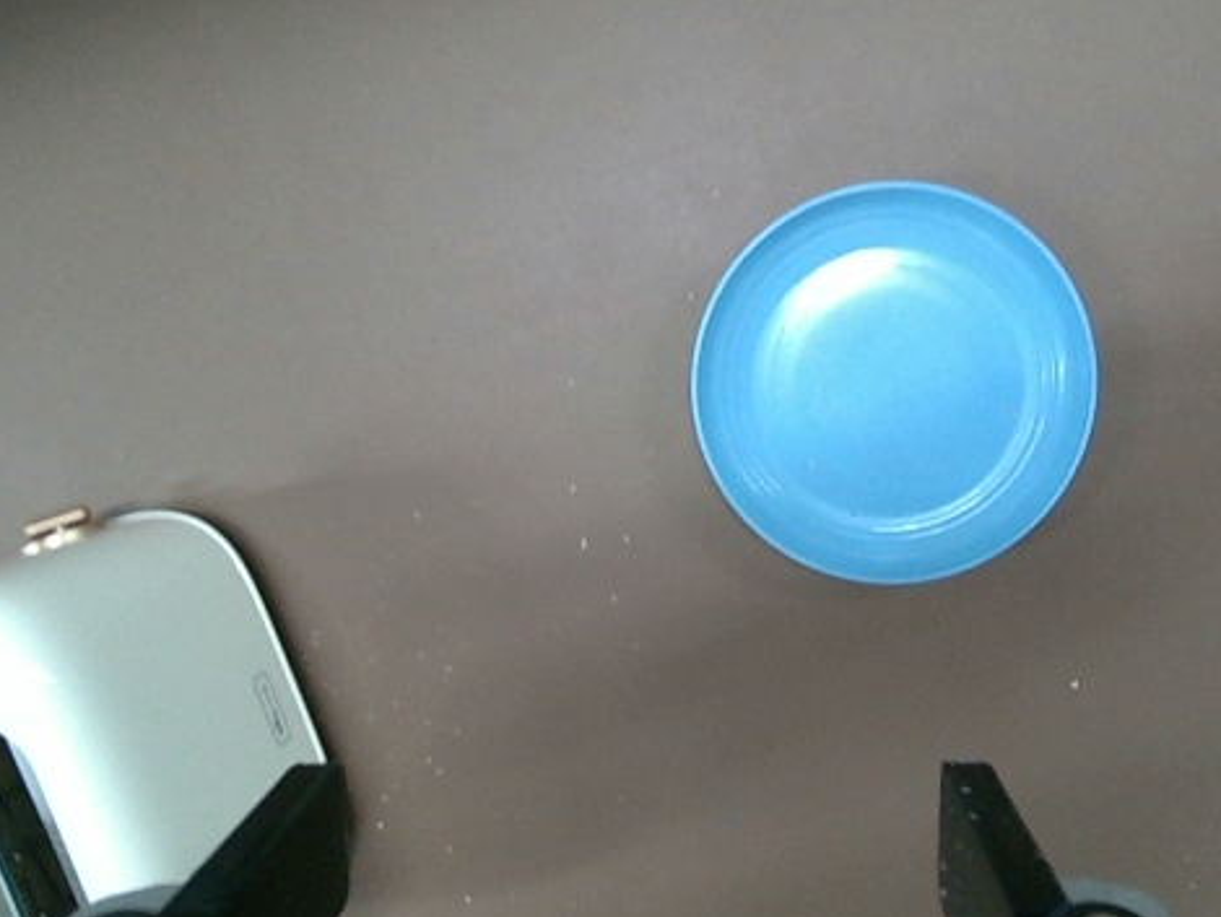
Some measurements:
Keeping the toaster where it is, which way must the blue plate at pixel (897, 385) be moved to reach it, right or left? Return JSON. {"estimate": "left"}
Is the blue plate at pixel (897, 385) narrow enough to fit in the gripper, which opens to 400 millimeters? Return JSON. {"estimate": true}
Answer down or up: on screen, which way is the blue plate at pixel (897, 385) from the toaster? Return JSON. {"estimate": "up"}
